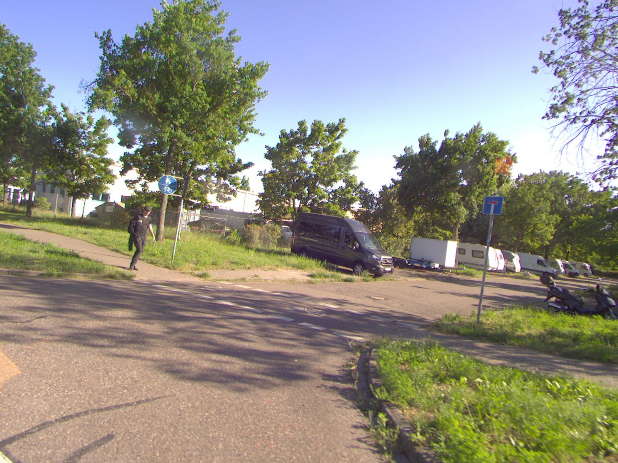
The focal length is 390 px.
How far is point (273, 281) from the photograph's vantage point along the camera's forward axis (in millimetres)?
13445

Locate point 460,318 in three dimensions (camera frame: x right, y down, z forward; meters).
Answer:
(3.90, 2.16, 10.00)

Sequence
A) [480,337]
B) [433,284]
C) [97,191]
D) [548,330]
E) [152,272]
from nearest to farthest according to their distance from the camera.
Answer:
[480,337] < [548,330] < [152,272] < [433,284] < [97,191]

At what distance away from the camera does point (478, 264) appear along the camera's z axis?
120 ft

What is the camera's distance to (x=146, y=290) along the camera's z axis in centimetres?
854

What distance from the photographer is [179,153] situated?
20.8 m

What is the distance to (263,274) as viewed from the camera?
14063 mm

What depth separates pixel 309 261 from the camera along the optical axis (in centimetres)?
1850

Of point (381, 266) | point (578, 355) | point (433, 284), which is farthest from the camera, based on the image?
point (433, 284)

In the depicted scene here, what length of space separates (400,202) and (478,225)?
95.6ft

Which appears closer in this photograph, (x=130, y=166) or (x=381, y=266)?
(x=381, y=266)

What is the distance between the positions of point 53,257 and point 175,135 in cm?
691

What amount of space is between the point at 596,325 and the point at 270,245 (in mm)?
17675

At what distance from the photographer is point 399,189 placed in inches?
1385

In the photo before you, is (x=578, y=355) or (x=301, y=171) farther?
(x=301, y=171)

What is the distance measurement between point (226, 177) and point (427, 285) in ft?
47.6

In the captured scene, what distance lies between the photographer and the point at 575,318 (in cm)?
1156

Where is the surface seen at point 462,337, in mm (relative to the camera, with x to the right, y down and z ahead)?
(3115, 2066, 7862)

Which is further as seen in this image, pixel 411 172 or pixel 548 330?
pixel 411 172

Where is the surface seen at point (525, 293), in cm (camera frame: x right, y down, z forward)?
(1189, 327, 2131)

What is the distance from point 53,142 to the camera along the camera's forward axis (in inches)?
888

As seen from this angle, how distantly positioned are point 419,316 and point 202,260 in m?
7.99

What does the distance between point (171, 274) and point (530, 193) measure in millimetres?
44659
